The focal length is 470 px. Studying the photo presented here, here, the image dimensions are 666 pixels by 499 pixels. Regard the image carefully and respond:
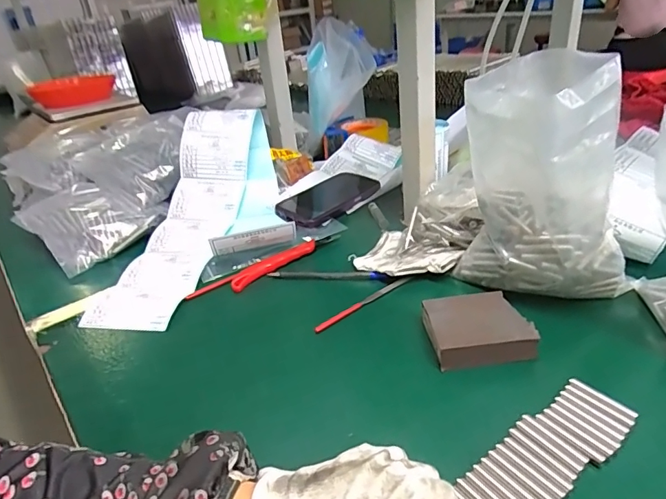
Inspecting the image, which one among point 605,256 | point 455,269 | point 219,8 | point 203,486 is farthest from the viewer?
point 219,8

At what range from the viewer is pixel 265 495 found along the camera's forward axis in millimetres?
255

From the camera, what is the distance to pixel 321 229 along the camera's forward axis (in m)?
0.643

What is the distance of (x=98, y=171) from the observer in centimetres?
74.1

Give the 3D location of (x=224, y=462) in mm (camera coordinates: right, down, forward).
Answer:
(-62, 122, 268)

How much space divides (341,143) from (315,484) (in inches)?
26.62

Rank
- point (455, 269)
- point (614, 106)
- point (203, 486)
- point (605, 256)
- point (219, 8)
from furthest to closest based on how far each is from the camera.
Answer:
1. point (219, 8)
2. point (455, 269)
3. point (605, 256)
4. point (614, 106)
5. point (203, 486)

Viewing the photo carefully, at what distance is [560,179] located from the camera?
0.372m

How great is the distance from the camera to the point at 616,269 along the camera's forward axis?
437mm

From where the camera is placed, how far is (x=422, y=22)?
50.4 cm

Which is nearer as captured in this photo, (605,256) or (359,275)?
(605,256)

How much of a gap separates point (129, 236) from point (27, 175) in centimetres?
25.0

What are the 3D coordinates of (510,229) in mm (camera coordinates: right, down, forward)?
(165, -19, 439)

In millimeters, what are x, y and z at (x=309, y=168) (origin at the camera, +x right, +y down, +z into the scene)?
(-39, -138, 793)

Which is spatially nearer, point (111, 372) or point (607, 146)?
point (607, 146)

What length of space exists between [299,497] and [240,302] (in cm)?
31.5

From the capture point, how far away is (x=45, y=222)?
2.197ft

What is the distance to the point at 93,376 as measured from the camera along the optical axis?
0.517 metres

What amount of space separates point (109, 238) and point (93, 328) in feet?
0.588

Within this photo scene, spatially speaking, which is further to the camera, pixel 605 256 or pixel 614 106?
pixel 605 256

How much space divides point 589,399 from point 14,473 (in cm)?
37.7

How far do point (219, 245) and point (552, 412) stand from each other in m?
0.381

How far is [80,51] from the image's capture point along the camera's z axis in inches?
62.77
